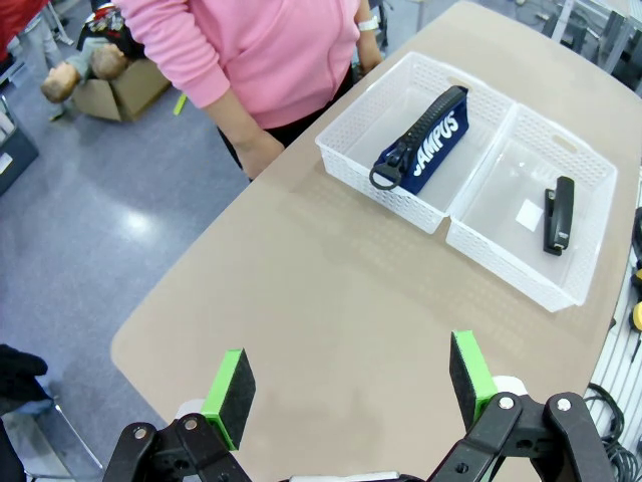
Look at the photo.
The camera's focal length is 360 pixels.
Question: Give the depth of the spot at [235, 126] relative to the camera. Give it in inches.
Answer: The spot at [235, 126] sits about 23.8 in away.

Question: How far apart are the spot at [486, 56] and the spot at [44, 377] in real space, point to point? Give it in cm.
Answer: Just about 207.2 cm.

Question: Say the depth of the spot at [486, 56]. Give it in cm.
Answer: 69.8 cm.

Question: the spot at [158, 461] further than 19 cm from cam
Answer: No

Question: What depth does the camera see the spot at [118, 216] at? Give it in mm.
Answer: 1649 mm, roughly.

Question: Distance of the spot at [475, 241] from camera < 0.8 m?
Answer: Yes

